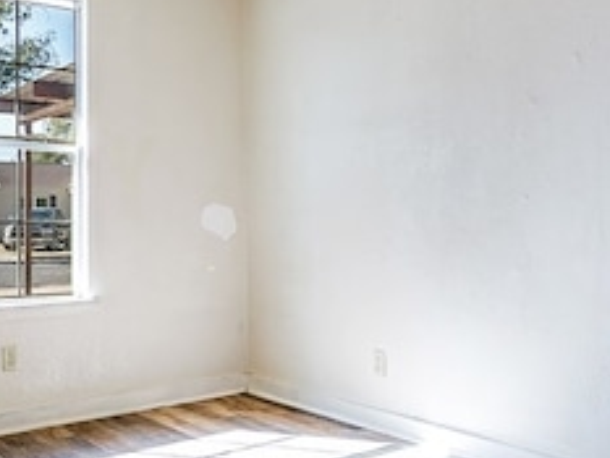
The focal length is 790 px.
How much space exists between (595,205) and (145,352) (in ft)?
7.79

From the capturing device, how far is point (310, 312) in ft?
13.4

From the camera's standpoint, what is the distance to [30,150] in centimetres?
372

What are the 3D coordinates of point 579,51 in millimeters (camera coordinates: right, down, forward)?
(984, -643, 2846)

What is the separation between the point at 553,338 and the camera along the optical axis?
9.75 feet

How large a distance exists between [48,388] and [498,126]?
2.41 m

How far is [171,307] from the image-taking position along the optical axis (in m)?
4.19

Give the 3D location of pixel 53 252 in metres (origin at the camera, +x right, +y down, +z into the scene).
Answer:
(-1.25, 0.11, 3.85)

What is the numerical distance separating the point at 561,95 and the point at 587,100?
0.11 m

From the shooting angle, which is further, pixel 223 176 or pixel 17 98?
pixel 223 176

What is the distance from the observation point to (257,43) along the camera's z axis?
4.35 metres

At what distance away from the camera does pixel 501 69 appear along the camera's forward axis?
10.2 ft

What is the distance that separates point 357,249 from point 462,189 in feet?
2.30

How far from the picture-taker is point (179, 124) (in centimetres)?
420

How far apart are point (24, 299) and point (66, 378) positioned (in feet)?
1.44

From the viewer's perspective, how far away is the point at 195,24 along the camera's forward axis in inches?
168

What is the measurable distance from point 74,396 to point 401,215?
182 cm

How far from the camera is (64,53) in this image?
3.86 metres

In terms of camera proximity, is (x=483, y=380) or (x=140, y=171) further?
(x=140, y=171)

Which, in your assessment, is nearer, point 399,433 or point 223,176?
point 399,433

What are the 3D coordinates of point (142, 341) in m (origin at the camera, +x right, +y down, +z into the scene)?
(-0.85, 0.58, 4.09)
